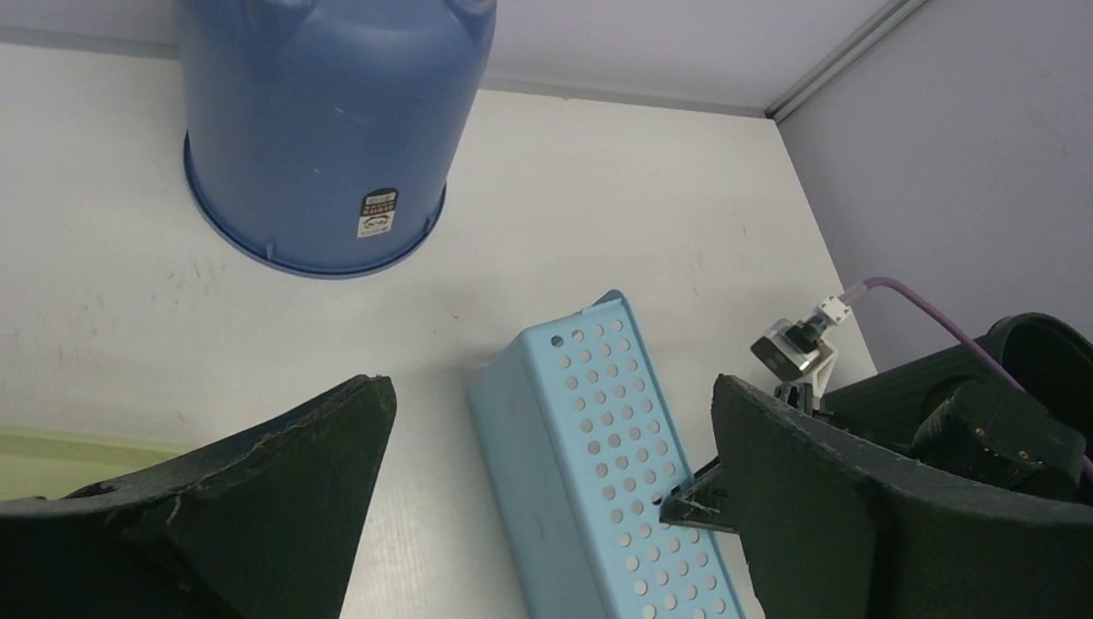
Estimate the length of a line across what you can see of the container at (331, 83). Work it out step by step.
Real span ≈ 20.7 cm
Edges: (187, 138), (459, 138)
Span in the image = 459 − 187 = 272 px
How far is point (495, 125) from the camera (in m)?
0.673
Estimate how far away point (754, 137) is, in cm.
88.4
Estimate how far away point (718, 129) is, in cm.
85.1
